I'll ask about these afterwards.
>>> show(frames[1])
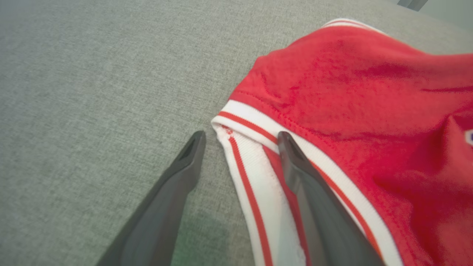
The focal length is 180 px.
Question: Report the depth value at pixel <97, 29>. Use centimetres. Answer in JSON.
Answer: {"result_cm": 14.7}

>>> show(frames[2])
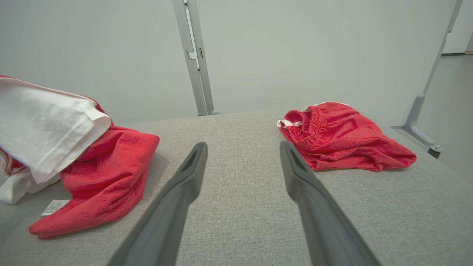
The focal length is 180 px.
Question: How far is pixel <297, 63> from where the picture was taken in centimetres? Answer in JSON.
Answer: {"result_cm": 73.6}

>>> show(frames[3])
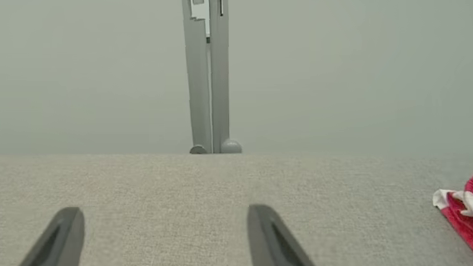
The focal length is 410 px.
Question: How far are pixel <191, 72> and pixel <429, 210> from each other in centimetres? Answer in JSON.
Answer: {"result_cm": 50.1}

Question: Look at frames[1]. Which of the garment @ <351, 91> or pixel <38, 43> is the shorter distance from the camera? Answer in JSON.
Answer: {"result": "garment @ <351, 91>"}

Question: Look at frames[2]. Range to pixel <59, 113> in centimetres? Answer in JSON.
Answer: {"result_cm": 22.6}

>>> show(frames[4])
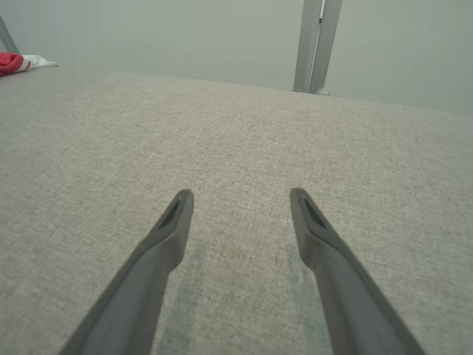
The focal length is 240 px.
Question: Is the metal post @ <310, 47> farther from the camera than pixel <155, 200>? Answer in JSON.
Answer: {"result": true}

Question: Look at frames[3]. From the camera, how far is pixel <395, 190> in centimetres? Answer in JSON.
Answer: {"result_cm": 39.0}

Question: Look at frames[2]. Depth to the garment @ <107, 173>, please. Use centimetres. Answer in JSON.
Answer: {"result_cm": 24.3}

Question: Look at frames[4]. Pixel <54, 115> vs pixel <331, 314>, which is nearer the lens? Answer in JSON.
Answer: {"result": "pixel <331, 314>"}

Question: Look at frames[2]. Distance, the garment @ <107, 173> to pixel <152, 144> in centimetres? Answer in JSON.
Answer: {"result_cm": 6.8}

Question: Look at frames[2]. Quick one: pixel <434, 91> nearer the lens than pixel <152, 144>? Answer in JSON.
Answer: {"result": false}

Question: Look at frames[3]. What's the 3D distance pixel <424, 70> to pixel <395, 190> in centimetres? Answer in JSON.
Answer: {"result_cm": 43.3}

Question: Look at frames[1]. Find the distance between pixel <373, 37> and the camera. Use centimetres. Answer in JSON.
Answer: {"result_cm": 9.0}

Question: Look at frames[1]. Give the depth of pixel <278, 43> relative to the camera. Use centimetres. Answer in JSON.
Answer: {"result_cm": 14.8}

